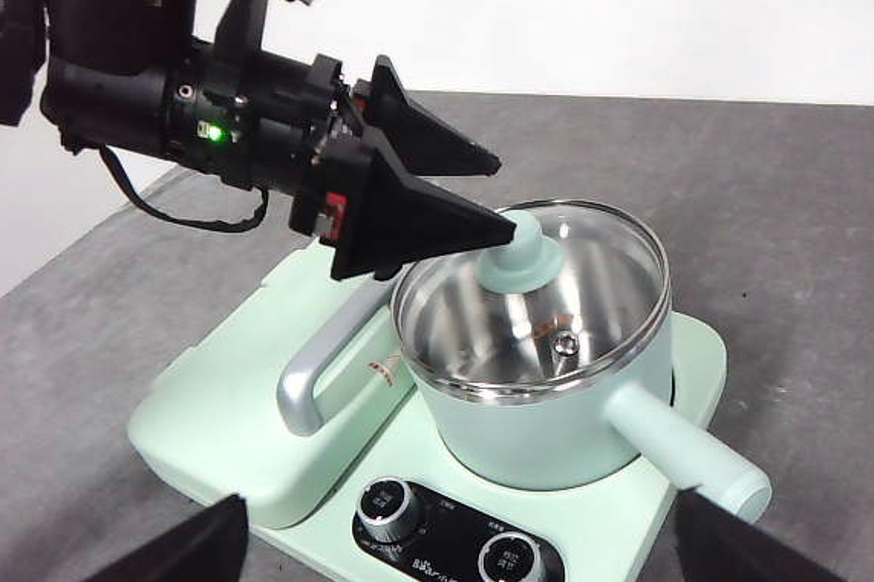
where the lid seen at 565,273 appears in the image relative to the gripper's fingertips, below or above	above
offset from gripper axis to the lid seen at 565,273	57 mm right, 26 mm down
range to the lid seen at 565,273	377 mm
